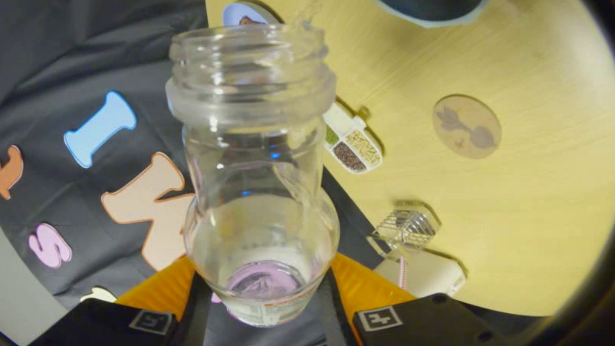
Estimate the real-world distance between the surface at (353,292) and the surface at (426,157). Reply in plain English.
Straight-line distance, the surface at (353,292) to the surface at (426,157): 276 mm.
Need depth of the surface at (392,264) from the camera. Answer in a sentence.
The surface at (392,264) appears at a camera distance of 511 mm.
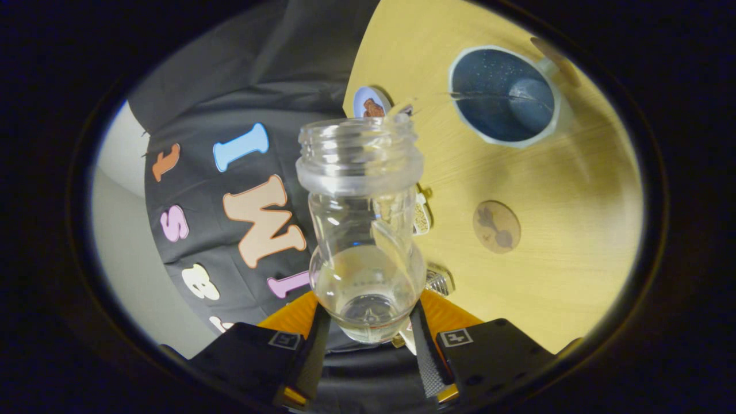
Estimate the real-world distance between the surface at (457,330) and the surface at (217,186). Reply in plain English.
Straight-line distance, the surface at (457,330) to the surface at (217,186): 898 mm.
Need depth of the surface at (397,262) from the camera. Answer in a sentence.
The surface at (397,262) appears at a camera distance of 87 mm.
